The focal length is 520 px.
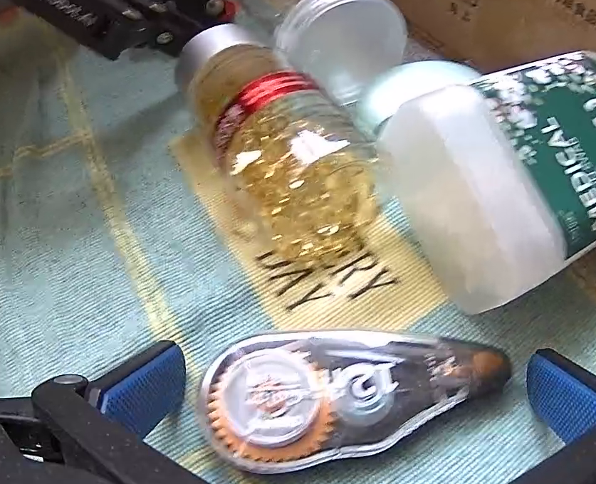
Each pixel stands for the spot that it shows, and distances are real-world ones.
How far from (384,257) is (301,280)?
1.12 inches

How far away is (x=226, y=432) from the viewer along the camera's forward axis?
0.135 metres

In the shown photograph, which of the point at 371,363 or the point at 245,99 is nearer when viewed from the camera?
the point at 371,363

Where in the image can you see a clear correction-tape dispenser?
[341, 398]

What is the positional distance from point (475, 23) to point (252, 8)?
12.7cm

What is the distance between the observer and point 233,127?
162mm

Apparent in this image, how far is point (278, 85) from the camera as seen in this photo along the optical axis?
163mm

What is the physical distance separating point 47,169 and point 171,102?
0.063 m

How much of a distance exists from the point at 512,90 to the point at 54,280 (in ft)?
0.542

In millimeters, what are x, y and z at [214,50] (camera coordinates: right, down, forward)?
(-32, -71, 187)

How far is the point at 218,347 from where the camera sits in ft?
0.525

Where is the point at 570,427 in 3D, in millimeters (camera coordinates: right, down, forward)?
(59, 41, 100)

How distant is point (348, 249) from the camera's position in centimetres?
17.8

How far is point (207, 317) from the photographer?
0.166 meters

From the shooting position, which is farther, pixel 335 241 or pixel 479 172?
pixel 335 241

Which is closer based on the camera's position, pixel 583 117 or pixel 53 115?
pixel 583 117

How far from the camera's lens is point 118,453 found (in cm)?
6.9

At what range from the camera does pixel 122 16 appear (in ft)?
0.552
